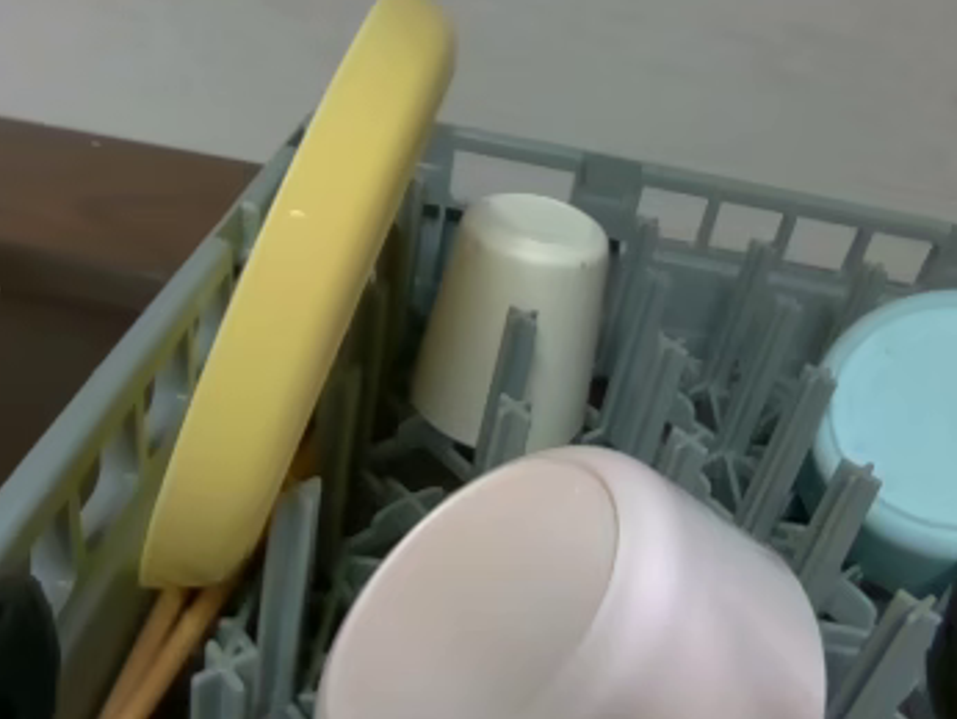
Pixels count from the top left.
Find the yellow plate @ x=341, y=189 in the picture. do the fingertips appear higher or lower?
lower
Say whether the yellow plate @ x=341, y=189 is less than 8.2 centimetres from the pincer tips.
no
